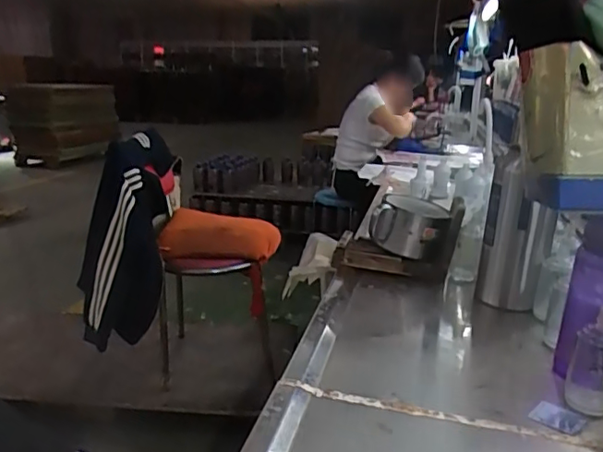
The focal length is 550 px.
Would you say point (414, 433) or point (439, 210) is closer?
point (414, 433)

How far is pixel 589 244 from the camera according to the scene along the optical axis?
0.69 m

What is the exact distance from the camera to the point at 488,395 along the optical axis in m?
0.67

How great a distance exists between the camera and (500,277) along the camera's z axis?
2.960 ft

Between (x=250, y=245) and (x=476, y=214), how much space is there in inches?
31.91

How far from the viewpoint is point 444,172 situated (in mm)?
1768

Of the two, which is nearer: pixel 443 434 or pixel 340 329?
pixel 443 434

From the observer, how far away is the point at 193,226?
1.79m

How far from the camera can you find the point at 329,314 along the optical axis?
2.741ft

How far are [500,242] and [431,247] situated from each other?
0.17m

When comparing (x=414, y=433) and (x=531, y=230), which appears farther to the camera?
(x=531, y=230)

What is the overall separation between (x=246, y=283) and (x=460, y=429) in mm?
2191

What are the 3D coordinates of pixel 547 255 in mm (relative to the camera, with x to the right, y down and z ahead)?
(409, 50, 917)

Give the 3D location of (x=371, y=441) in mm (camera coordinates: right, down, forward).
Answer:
(80, 246, 628)

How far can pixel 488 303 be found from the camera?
0.92m

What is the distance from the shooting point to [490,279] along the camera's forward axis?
2.994ft

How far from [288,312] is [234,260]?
3.248 ft

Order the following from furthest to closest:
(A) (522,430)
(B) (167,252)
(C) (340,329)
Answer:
(B) (167,252) > (C) (340,329) > (A) (522,430)

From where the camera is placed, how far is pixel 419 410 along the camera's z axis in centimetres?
62.1

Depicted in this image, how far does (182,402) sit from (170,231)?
536 mm

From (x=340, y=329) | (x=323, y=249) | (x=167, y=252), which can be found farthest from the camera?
(x=323, y=249)

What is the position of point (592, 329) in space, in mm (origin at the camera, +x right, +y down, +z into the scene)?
(334, 119, 633)

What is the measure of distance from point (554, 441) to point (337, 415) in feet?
0.77
